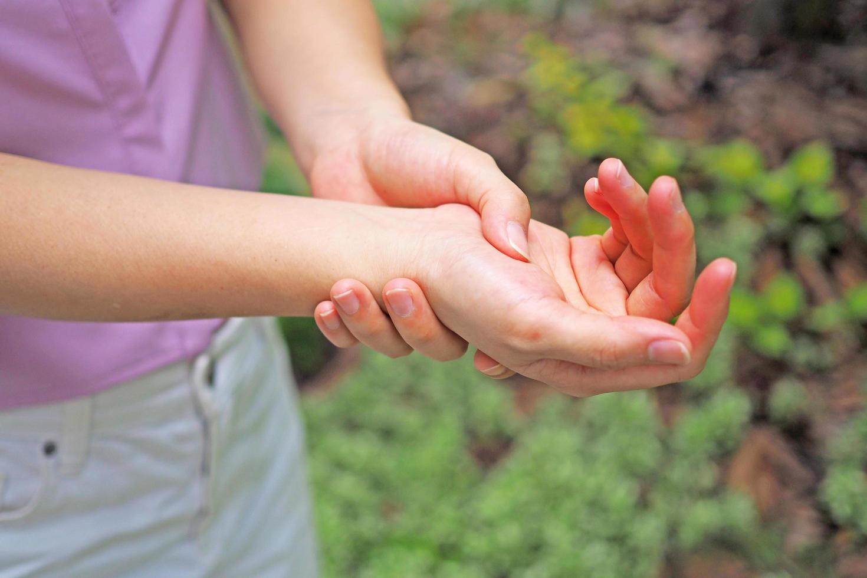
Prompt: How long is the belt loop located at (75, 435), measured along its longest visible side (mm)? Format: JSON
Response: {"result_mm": 53}

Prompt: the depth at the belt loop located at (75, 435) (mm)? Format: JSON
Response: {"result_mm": 767}

